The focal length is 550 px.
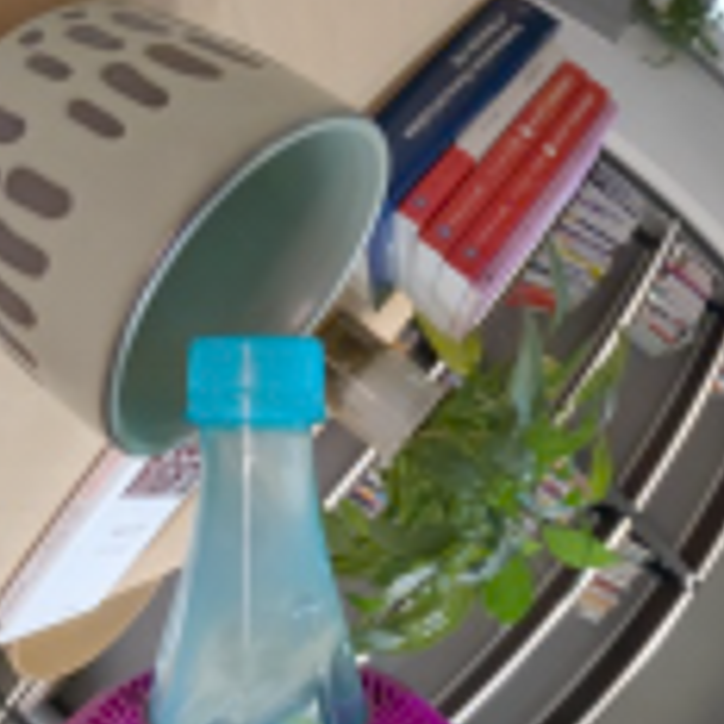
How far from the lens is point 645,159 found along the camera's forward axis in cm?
178.4

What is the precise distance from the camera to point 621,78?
1.861 m

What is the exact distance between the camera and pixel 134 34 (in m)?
0.094

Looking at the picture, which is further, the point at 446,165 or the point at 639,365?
the point at 639,365

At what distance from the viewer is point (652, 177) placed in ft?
6.005

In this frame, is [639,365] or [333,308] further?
[639,365]

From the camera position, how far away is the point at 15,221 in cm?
8.3

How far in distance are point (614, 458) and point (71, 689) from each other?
99.50 inches

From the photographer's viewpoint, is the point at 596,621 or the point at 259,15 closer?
the point at 259,15

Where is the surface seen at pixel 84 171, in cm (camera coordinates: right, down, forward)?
(-4.5, -3.4, 8.1)

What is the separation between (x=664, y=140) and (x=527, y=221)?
2057 millimetres

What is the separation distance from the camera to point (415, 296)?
43.2cm

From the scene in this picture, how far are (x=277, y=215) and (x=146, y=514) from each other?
0.311 metres

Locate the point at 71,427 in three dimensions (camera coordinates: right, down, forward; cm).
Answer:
(-14.8, 3.1, 25.2)

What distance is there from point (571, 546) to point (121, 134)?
1.717 ft

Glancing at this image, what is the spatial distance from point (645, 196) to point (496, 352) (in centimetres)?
92.3

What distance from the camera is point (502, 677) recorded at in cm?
154.9

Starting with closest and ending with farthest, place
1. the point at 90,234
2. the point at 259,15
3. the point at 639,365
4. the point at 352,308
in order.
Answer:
the point at 90,234 → the point at 259,15 → the point at 352,308 → the point at 639,365

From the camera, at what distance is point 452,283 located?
1.117ft

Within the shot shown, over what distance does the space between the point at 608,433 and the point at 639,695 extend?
1132mm

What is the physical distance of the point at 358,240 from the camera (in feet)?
0.503

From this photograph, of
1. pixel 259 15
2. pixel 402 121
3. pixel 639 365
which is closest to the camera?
pixel 259 15

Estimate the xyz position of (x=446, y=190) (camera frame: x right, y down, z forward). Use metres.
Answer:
(0.054, -0.105, 0.321)
